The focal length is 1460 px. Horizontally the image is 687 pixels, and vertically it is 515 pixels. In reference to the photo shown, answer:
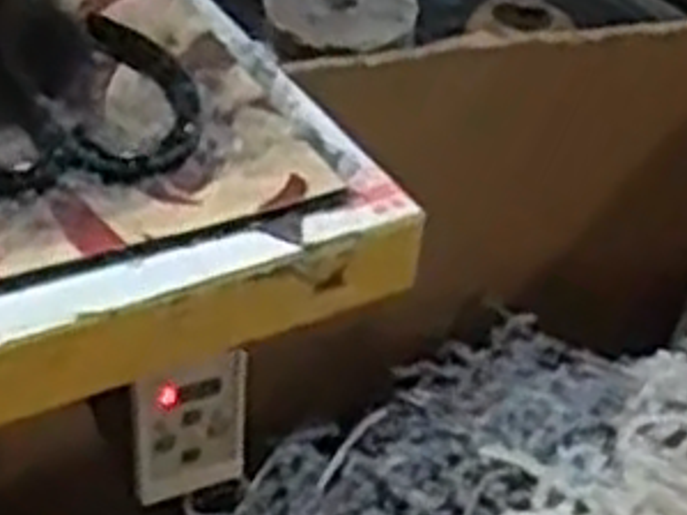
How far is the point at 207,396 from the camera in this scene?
2.170 ft

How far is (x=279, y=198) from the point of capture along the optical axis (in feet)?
1.820

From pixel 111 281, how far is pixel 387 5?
56.8 cm

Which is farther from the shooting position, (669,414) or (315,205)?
(669,414)

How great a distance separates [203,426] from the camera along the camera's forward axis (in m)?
0.675

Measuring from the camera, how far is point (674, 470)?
0.715m

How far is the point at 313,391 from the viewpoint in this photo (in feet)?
3.214

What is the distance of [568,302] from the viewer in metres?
1.075

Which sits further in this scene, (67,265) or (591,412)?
(591,412)

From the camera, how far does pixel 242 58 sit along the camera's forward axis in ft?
2.058

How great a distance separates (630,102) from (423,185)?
0.544 ft

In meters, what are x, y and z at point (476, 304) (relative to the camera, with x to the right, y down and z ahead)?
(0.091, 0.033, 1.017)

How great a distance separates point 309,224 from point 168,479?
18.9 cm

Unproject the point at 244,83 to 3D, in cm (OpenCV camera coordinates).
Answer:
(-4.1, -7.2, 60.8)

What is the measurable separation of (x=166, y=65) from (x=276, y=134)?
0.060m

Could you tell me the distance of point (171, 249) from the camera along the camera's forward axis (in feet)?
1.746

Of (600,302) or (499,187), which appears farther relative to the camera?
(600,302)

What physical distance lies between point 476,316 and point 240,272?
498 millimetres

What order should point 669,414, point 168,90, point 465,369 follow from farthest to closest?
1. point 465,369
2. point 669,414
3. point 168,90

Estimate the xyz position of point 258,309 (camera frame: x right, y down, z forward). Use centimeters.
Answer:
(-3.2, 1.9, 54.5)

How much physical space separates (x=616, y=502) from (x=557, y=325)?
36.9 centimetres

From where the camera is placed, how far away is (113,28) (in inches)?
24.47

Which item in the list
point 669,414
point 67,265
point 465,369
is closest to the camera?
point 67,265
